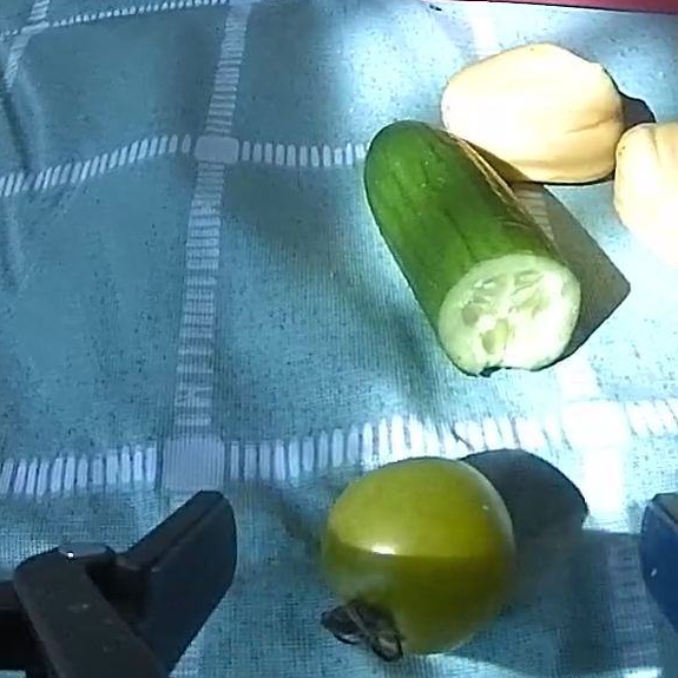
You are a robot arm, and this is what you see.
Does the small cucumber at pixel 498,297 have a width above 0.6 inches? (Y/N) Y.
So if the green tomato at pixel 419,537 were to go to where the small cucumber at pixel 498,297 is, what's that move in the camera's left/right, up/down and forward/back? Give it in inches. 0.6 inches right, 1.6 inches up and 1.9 inches forward.
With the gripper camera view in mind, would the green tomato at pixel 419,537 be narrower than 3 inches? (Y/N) Y.
